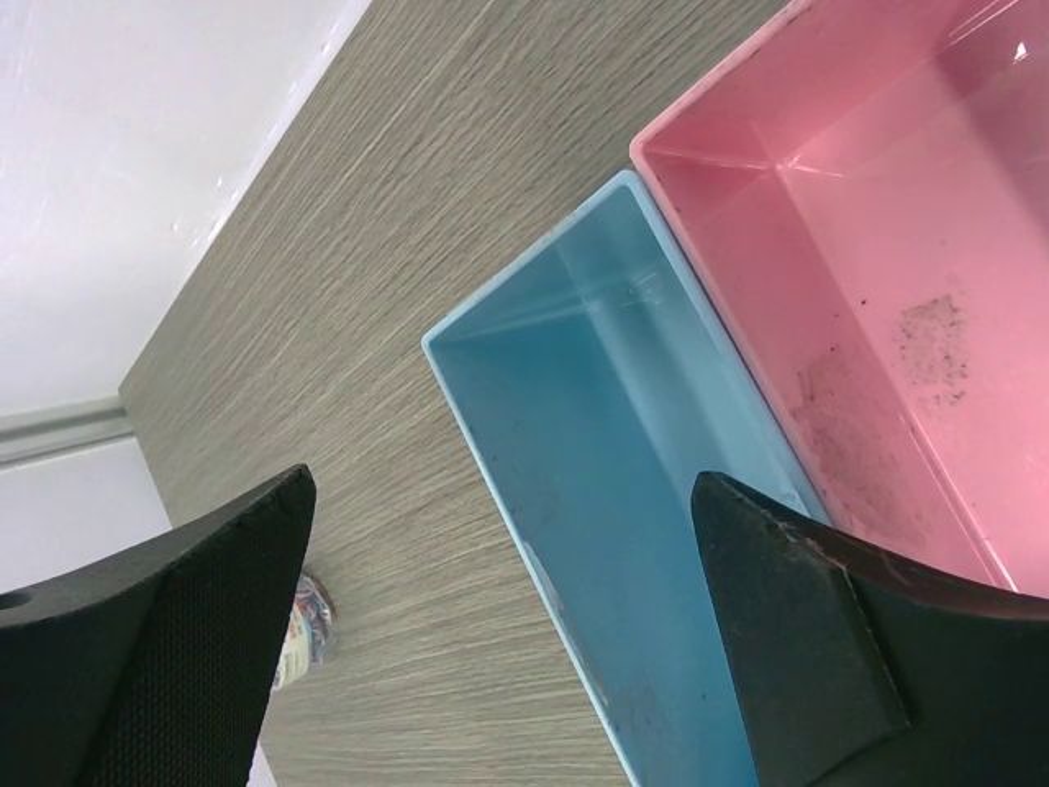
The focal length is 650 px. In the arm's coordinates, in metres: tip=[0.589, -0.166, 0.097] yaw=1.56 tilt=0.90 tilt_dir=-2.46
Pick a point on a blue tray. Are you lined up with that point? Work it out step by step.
Blue tray: pixel (599, 386)
Going straight down, the gripper lands at: (654, 415)
Error right in the picture ≈ -0.014 m
Error up in the picture ≈ 0.010 m
Picture right, in the arm's axes = (cos(yaw), sin(yaw)) = (cos(1.56), sin(1.56)) = (0.011, 1.000)
Picture up, in the arm's axes = (-sin(yaw), cos(yaw)) = (-1.000, 0.011)
Move = error right × picture right + error up × picture up = -0.014 × (0.011, 1.000) + 0.010 × (-1.000, 0.011) = (-0.010, -0.014) m
Target = tip + move = (0.589, -0.166) + (-0.010, -0.014) = (0.579, -0.180) m
Distance to move = √((-0.010)² + (-0.014)²) = 0.017 m
Lined up (within 0.02 m)? 0.017 < 0.02, so yes
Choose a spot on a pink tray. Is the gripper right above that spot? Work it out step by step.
Pink tray: pixel (849, 179)
Going straight down, the gripper lands at: (654, 415)
Error right in the picture ≈ 0.049 m
Error up in the picture ≈ 0.069 m
Picture right, in the arm's axes = (cos(yaw), sin(yaw)) = (cos(1.56), sin(1.56)) = (0.011, 1.000)
Picture up, in the arm's axes = (-sin(yaw), cos(yaw)) = (-1.000, 0.011)
Move = error right × picture right + error up × picture up = 0.049 × (0.011, 1.000) + 0.069 × (-1.000, 0.011) = (-0.068, 0.050) m
Target = tip + move = (0.589, -0.166) + (-0.068, 0.050) = (0.521, -0.116) m
Distance to move = √((-0.068)² + 0.050²) = 0.084 m
Lined up (within 0.02 m)? 0.084 ≥ 0.02, so no
